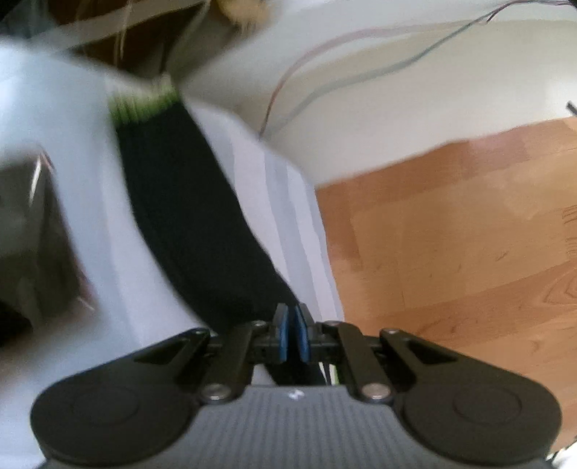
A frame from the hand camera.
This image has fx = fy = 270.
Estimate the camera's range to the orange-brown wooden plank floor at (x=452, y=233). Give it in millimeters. Depth: 404 millimeters.
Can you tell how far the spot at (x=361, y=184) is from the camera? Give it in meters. It's 0.464 meters away.
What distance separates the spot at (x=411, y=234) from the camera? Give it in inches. Its depth is about 17.0 inches.
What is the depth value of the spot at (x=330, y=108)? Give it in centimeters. 57.4 centimeters from the camera.
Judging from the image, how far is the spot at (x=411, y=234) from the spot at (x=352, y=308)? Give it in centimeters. Approximately 17.0 centimeters.
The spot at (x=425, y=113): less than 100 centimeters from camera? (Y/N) Y.
